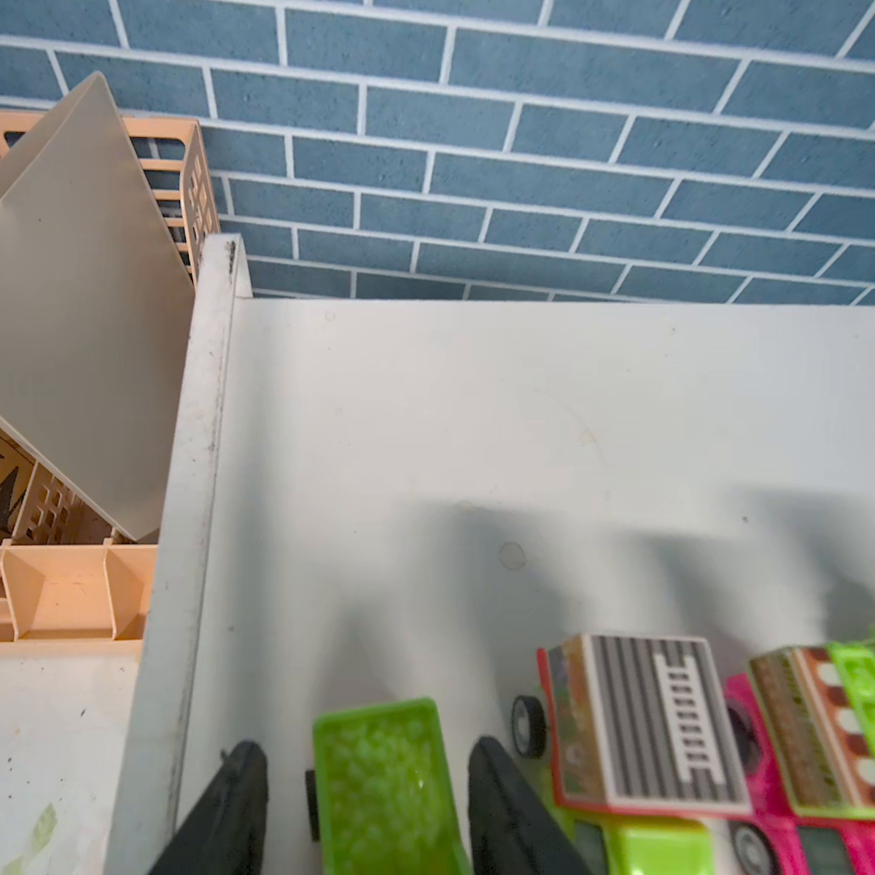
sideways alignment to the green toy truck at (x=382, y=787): Right: 3 millimeters
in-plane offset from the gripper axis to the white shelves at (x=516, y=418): Right: 53 millimeters, then up: 25 millimeters
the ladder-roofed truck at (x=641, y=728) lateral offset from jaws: Right: 51 millimeters
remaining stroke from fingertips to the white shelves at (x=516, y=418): 98 millimeters
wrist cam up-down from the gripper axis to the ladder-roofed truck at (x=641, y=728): Up: 7 millimeters
